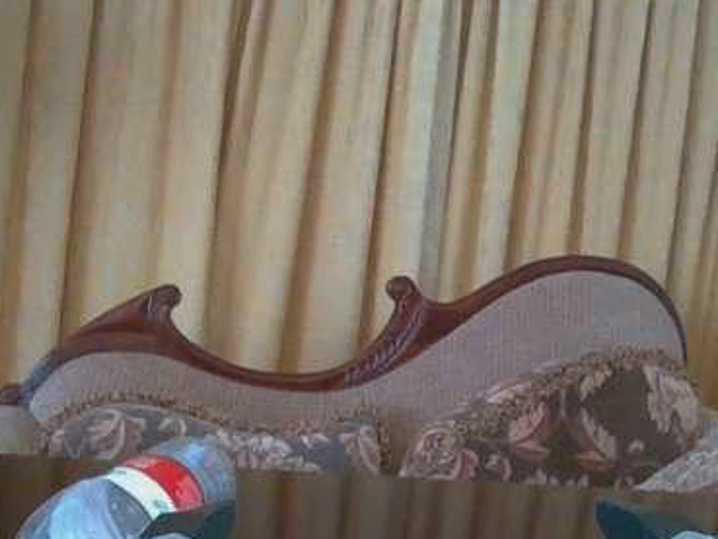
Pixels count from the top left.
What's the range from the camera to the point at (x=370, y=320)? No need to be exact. 2.4 m or so.
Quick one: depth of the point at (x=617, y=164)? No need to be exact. It's 2.6 m away.
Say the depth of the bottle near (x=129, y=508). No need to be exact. Roughly 0.4 m.
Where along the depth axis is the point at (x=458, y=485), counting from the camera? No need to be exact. Around 0.7 m.
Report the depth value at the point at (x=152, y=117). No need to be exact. It's roughly 2.3 m from the lens.
